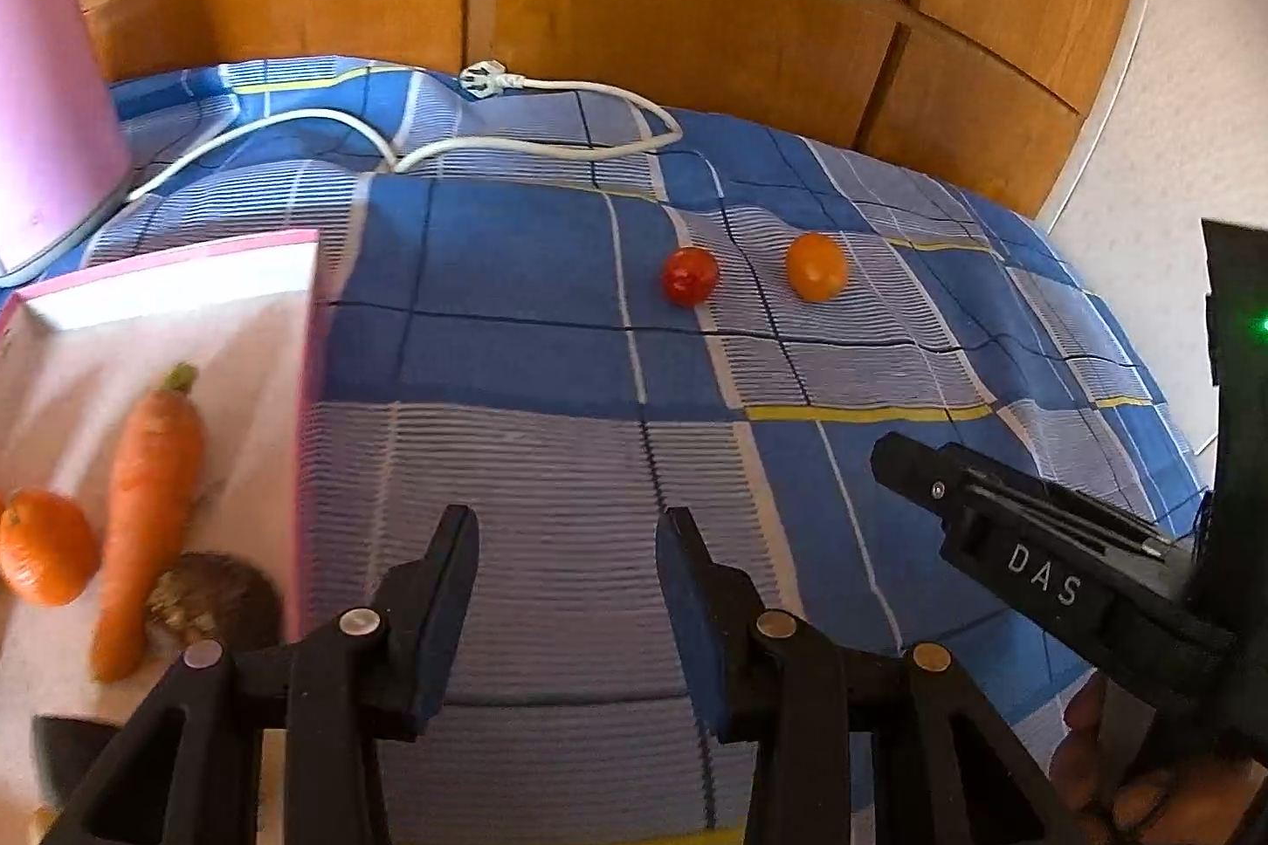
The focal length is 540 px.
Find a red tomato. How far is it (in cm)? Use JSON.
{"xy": [688, 272], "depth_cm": 23.5}
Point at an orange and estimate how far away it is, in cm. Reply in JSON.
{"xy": [814, 257], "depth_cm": 25.2}
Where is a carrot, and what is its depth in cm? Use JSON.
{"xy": [159, 449], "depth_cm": 12.9}
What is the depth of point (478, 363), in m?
0.206
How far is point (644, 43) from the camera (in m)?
0.374
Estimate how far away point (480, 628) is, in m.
0.140
